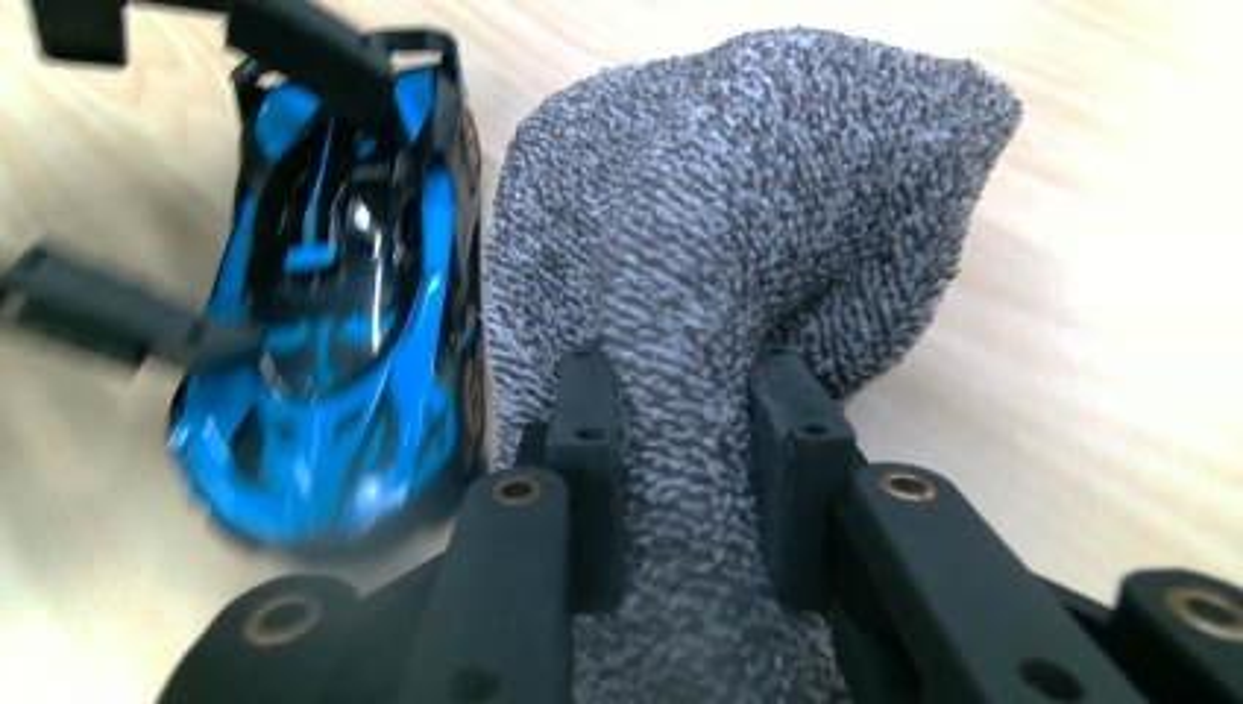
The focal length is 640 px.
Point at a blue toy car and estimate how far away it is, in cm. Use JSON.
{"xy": [329, 412], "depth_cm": 14.6}
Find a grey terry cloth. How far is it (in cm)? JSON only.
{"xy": [743, 183], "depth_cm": 8.0}
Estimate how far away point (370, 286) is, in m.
0.156
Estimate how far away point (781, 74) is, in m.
0.084
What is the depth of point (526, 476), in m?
0.061
